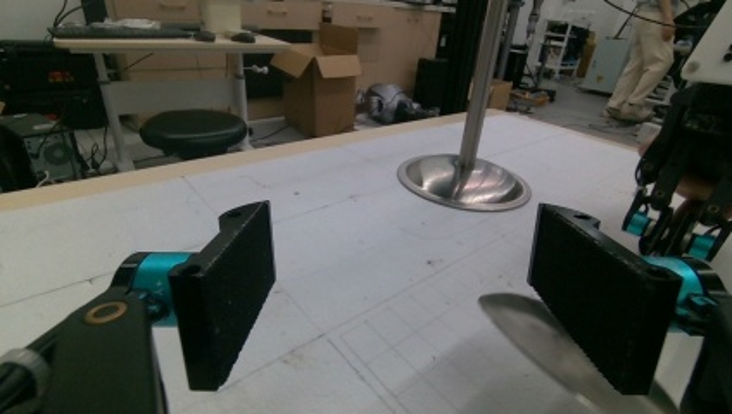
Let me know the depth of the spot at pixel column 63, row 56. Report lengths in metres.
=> around 2.1 metres
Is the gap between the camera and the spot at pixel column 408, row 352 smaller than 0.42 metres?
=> yes
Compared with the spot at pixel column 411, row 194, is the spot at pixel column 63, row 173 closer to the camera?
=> no
